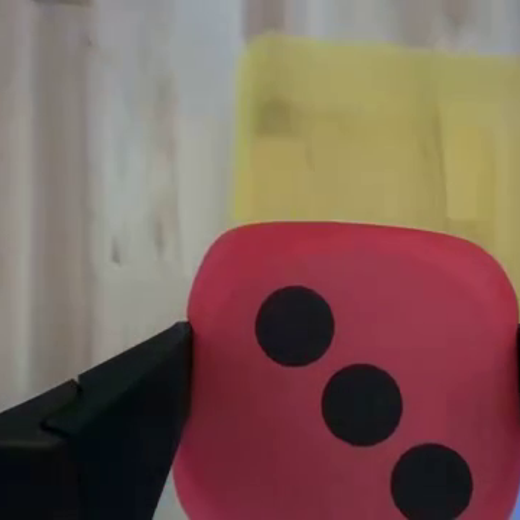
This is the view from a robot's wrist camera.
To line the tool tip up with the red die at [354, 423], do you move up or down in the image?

down

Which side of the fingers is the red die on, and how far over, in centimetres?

0.1 left

